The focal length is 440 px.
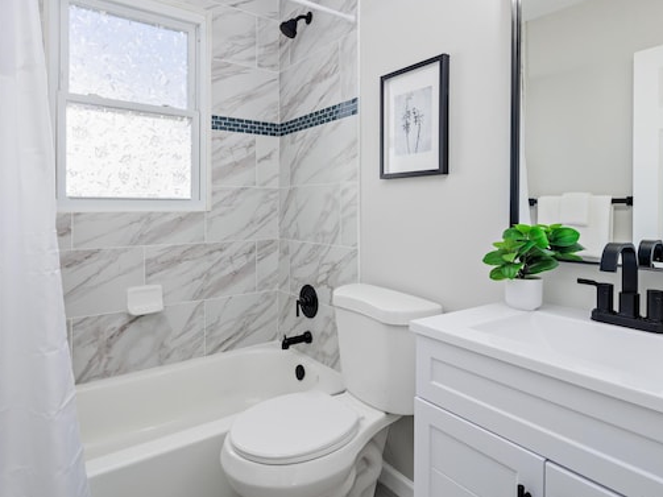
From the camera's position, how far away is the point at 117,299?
2.11m

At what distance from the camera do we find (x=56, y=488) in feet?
3.71

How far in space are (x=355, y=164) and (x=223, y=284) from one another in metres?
1.00

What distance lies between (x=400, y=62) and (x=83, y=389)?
1.95 m

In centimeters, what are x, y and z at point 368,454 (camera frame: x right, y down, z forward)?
(14, 78, 165)

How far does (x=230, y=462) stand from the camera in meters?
1.34

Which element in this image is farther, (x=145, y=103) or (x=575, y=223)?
(x=145, y=103)

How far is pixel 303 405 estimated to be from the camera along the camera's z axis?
1583mm

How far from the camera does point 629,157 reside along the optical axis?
116 cm

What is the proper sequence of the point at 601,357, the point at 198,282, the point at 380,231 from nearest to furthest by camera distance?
1. the point at 601,357
2. the point at 380,231
3. the point at 198,282

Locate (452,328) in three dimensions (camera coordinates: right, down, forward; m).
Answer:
(0.30, 0.20, 1.09)

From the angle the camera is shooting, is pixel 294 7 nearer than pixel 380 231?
No

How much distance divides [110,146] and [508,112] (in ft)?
5.86

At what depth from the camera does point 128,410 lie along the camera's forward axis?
2.05 meters

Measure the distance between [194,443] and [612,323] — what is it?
1353 millimetres

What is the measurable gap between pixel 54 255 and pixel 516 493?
125 cm

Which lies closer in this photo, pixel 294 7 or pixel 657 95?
pixel 657 95

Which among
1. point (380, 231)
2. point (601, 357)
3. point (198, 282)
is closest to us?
point (601, 357)

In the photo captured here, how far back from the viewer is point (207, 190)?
2336mm

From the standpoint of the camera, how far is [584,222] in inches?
49.4

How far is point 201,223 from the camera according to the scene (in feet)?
7.64

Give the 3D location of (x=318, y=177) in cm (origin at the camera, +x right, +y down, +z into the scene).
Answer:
(-7, -36, 225)

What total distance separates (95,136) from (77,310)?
82 centimetres
